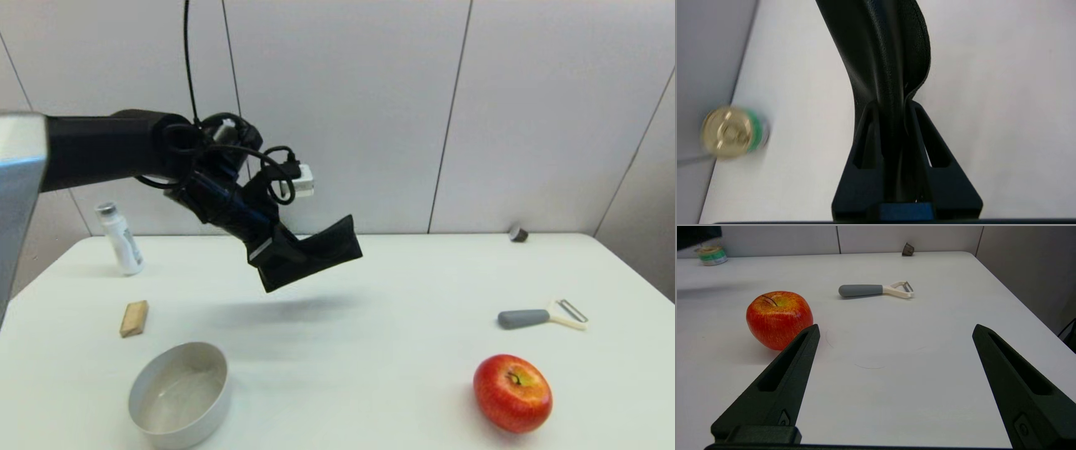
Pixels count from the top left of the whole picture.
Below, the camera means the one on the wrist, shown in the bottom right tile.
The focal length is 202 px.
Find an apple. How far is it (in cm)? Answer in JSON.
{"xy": [779, 319], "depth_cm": 26.6}
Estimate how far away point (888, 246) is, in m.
0.62
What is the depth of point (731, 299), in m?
0.45
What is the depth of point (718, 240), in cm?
63.1
